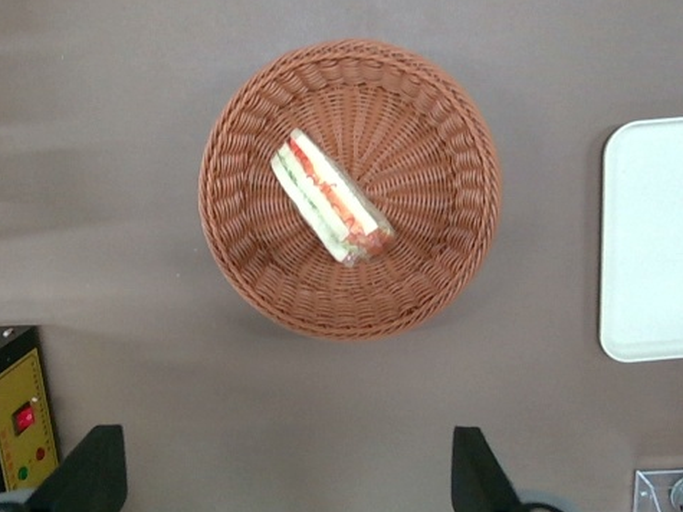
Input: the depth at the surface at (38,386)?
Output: About 24.4 in.
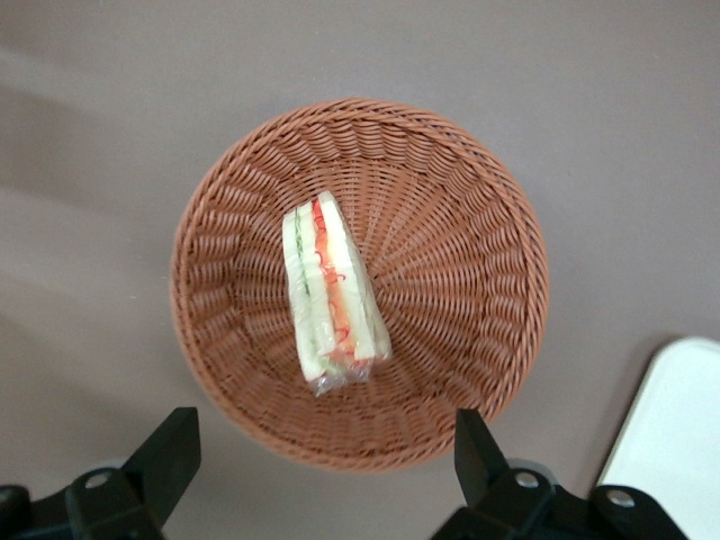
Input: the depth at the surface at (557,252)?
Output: About 14.8 in.
